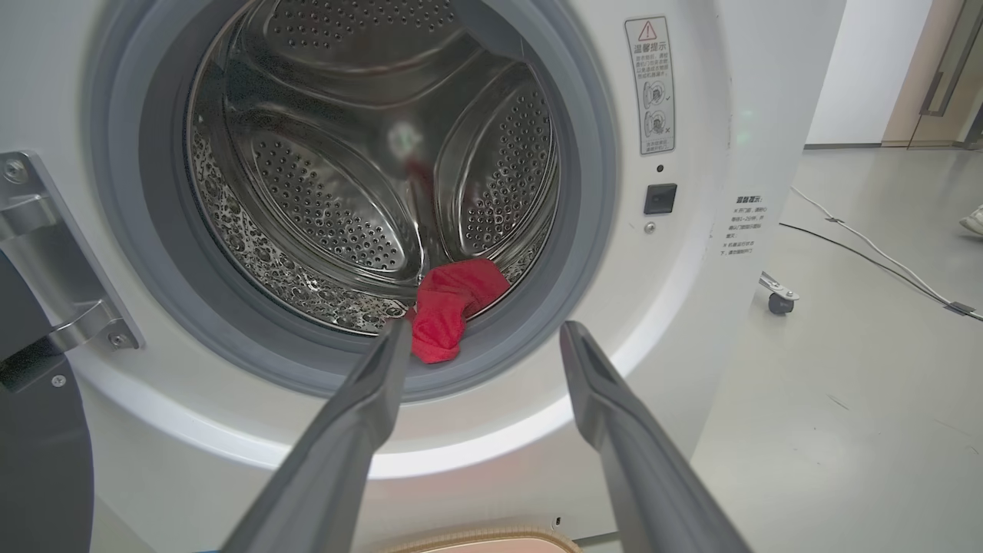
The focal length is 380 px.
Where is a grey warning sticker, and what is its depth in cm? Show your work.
Location: (650, 85)
Edge pixels: (635, 87), (674, 82)
Span in pixels = √((674 - 635)² + (87 - 82)²) = 39 px
Real span ≈ 2.1 cm
Distance = focal length · real span / span in pixels = 380 · 2.1 / 39 = 20.5 cm
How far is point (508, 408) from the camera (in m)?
0.31
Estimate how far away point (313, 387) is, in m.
0.28
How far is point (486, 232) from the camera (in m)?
0.62
